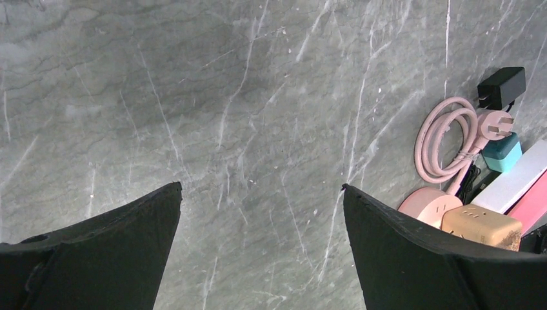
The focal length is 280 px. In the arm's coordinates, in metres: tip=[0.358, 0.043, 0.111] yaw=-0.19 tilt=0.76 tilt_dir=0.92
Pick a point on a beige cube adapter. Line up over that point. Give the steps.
Beige cube adapter: at (473, 223)
Spot straight below the gripper: (220, 153)
Error right in the picture ≈ 0.272 m
Error up in the picture ≈ -0.089 m
Picture right, in the arm's axes = (cos(yaw), sin(yaw)) = (cos(-0.19), sin(-0.19)) = (0.982, -0.189)
Picture up, in the arm's axes = (-sin(yaw), cos(yaw)) = (0.189, 0.982)
Move = error right × picture right + error up × picture up = 0.272 × (0.982, -0.189) + (-0.089) × (0.189, 0.982) = (0.250, -0.139) m
New position = tip + move = (0.358, 0.043) + (0.250, -0.139) = (0.608, -0.096) m
Length of the move = √(0.250² + (-0.139)²) = 0.286 m
Lined up already (within 0.02 m)? 0.286 ≥ 0.02, so no
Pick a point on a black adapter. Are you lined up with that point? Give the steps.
Black adapter: at (502, 87)
Spot straight below the gripper: (220, 153)
Error right in the picture ≈ 0.335 m
Error up in the picture ≈ 0.060 m
Picture right, in the arm's axes = (cos(yaw), sin(yaw)) = (cos(-0.19), sin(-0.19)) = (0.982, -0.189)
Picture up, in the arm's axes = (-sin(yaw), cos(yaw)) = (0.189, 0.982)
Move = error right × picture right + error up × picture up = 0.335 × (0.982, -0.189) + 0.060 × (0.189, 0.982) = (0.340, -0.004) m
New position = tip + move = (0.358, 0.043) + (0.340, -0.004) = (0.698, 0.039) m
Length of the move = √(0.340² + (-0.004)²) = 0.340 m
Lined up (within 0.02 m)? 0.340 ≥ 0.02, so no
